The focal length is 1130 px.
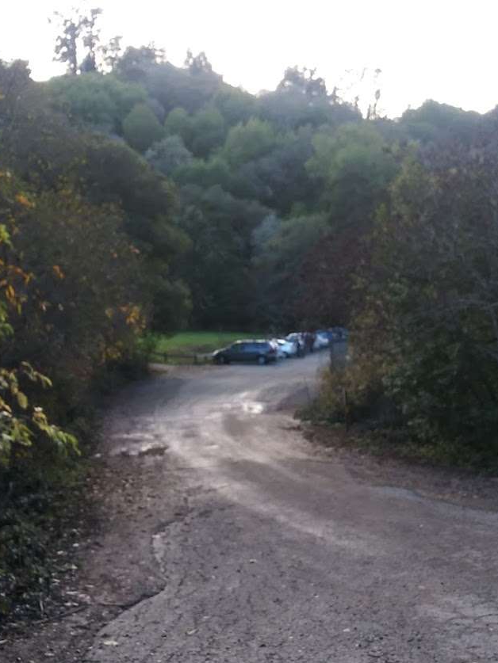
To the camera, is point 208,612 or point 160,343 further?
point 160,343

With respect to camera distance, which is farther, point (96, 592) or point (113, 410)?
point (113, 410)

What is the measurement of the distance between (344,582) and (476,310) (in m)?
10.7

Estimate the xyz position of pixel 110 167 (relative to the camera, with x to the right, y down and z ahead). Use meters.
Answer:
(-5.48, -6.50, 44.72)

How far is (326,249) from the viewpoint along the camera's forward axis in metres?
31.7

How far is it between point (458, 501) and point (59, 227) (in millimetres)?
9804

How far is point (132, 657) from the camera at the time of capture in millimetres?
8021

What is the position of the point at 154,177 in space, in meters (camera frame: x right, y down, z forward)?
(-3.91, -6.37, 46.58)

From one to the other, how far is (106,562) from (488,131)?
16061mm

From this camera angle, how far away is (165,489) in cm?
1704

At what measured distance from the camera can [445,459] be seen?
795 inches

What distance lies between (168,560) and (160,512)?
315 centimetres

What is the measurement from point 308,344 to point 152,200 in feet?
47.8

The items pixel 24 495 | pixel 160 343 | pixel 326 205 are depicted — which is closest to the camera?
pixel 24 495

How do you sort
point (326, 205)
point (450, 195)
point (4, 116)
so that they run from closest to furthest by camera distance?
point (450, 195), point (4, 116), point (326, 205)

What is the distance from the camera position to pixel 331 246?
31.6 m

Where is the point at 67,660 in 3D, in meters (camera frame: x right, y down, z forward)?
(-1.30, 2.35, 8.01)

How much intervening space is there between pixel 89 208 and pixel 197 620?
69.4ft

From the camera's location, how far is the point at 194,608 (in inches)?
375

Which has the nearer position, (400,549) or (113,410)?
(400,549)

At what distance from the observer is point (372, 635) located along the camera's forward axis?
833cm

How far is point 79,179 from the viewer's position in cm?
3403

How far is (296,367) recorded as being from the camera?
4949cm
